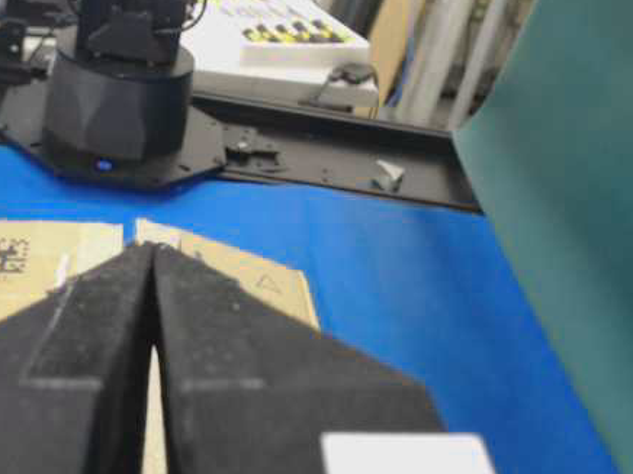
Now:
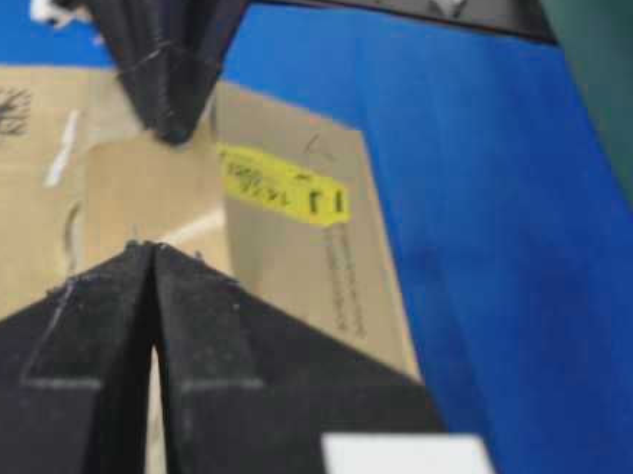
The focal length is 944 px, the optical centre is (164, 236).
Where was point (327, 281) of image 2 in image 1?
hidden
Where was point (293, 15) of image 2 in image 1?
[251, 190]
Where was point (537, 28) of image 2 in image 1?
[466, 201]
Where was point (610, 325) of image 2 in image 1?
[535, 446]
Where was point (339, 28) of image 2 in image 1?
[290, 200]
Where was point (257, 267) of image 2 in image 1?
hidden
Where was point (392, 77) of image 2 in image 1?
[338, 241]
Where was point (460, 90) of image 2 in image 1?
[398, 251]
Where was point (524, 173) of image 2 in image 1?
[456, 319]
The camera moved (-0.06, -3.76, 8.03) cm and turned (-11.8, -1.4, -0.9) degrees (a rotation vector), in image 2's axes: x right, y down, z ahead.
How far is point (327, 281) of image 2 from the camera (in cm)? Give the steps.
In image 1: hidden, so can't triangulate
Estimated depth ≈ 35.7 cm
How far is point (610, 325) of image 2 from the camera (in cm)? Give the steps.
In image 1: (535, 446)
Lens distortion: small
With the camera's turn undone = (535, 446) rotated by (11.8, 1.4, 0.9) degrees = (551, 255)
Disparity in y = 255 - 325 = -70 px
Pixels from centre = 255 - 236 = 19 px
Depth = (focal length * move down - pixels from centre * move ahead) / disparity = (944 * (-3.76) - 19 * 8.03) / (-70) = (-3549.44 - 152.57) / (-70) = -3702.01 / (-70) = 52.9 cm
